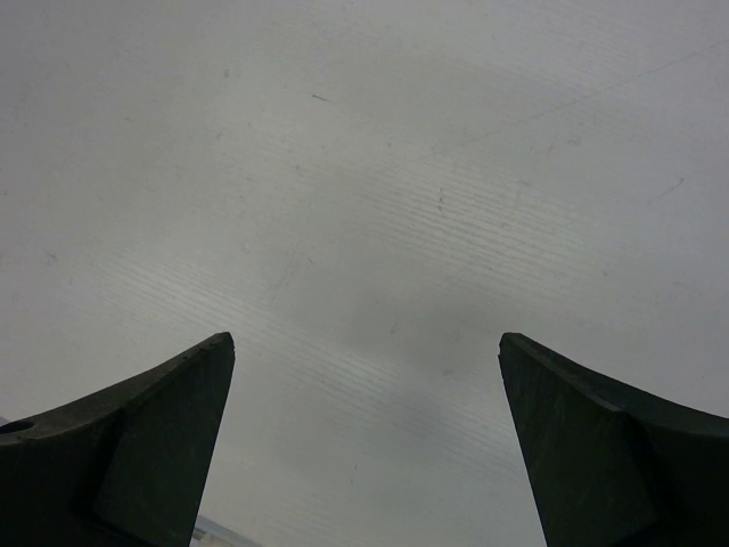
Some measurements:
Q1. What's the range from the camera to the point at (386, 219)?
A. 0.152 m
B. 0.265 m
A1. B

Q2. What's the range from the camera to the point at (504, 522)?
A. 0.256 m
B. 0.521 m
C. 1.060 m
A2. A

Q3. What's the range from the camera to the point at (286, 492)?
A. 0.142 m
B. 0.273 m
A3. B

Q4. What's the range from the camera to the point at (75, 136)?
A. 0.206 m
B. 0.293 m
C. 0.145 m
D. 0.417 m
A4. B

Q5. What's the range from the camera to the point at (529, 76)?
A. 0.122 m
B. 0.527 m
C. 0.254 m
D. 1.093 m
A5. C

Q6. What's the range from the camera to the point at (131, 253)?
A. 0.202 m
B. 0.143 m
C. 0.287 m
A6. C

